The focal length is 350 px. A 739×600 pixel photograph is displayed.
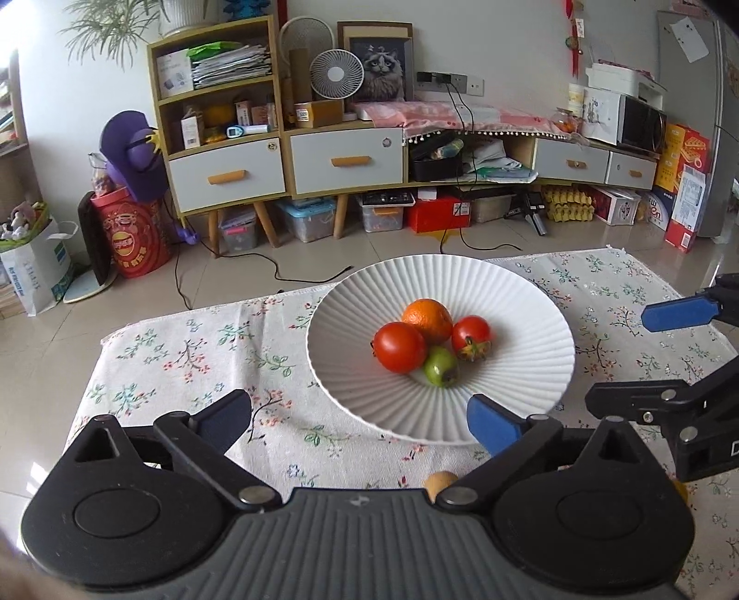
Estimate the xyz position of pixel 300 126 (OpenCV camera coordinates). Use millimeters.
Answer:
(-184, -595, 955)

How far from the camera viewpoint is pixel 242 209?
1.118 meters

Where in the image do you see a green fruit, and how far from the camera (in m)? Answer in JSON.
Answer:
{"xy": [441, 367], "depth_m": 0.245}

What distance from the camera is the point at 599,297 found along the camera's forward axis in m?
0.349

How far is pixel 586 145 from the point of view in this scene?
43.23 inches

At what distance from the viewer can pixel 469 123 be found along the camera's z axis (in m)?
1.004

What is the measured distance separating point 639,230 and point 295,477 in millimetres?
1997

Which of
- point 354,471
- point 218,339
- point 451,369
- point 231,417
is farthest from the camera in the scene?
point 218,339

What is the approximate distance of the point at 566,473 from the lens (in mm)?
59

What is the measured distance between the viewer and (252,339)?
31.7 cm

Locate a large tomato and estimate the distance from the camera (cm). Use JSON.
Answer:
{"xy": [400, 347], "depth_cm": 24.7}

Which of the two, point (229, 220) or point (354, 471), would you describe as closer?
point (354, 471)

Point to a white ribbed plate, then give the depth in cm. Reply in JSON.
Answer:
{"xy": [508, 314], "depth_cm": 29.0}

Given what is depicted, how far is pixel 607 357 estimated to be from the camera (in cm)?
27.3

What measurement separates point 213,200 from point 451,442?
106.0 centimetres

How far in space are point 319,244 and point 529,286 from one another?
97.5 cm

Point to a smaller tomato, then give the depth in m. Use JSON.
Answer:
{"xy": [471, 335], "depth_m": 0.259}

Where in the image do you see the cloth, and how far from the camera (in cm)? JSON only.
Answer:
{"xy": [185, 360], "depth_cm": 30.3}

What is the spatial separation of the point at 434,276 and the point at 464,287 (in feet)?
0.103

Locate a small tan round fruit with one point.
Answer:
(441, 483)

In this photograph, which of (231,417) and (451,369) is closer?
(231,417)

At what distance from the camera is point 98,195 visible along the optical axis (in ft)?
3.047

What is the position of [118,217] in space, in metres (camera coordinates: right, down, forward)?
(-0.843, -0.344, 0.953)
